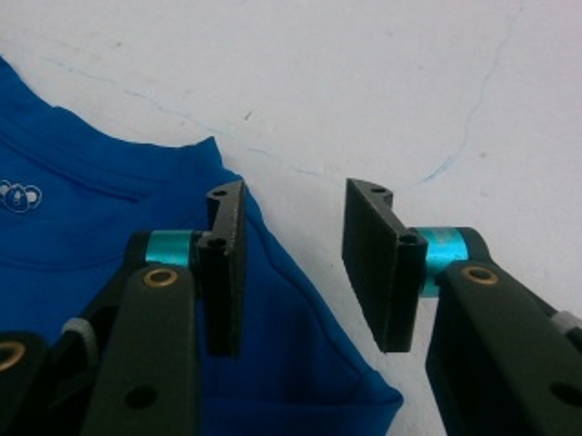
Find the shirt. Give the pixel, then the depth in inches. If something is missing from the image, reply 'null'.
(8,273), 5 in
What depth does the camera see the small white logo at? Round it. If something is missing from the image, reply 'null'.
Approximately 5 in.
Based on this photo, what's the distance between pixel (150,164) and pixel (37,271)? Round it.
Approximately 2 in.
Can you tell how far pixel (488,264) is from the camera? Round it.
Approximately 3 in.
